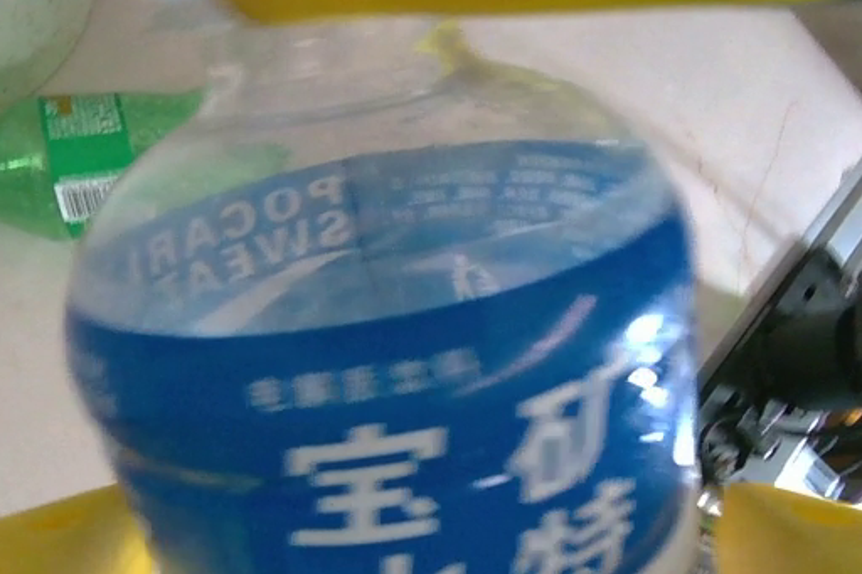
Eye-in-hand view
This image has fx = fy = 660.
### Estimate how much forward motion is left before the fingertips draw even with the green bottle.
About 0.182 m.

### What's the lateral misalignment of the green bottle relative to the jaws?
I'd say 0.154 m to the left.

